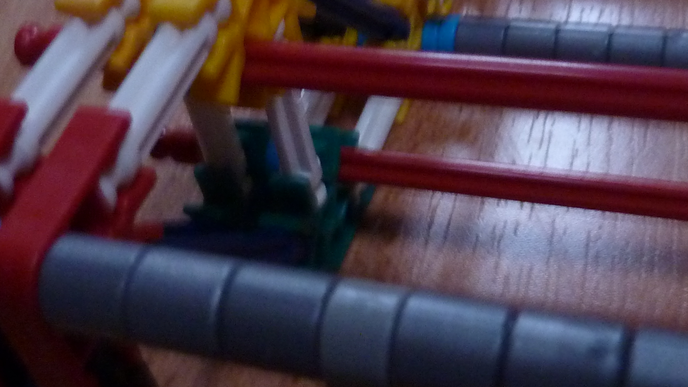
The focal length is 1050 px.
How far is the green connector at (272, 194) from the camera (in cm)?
16.5
